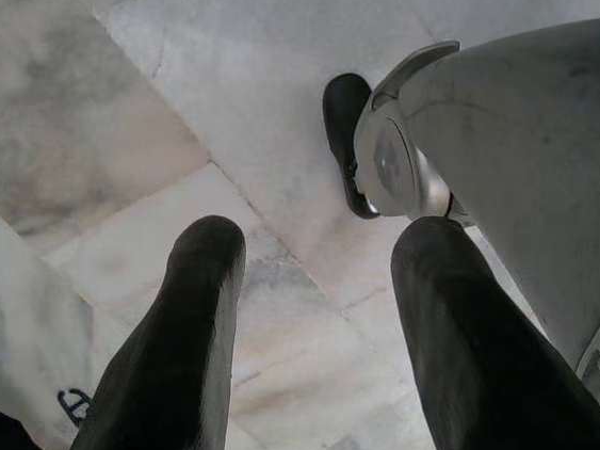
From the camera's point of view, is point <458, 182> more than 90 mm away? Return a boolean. True
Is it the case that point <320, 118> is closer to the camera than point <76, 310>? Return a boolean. True
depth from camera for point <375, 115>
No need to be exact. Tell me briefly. 252 mm from the camera.
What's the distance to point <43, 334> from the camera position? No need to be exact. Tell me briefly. 652 mm from the camera.
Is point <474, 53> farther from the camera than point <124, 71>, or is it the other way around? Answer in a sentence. That's point <124, 71>.
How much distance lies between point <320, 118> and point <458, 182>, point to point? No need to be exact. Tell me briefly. Around 407 mm.
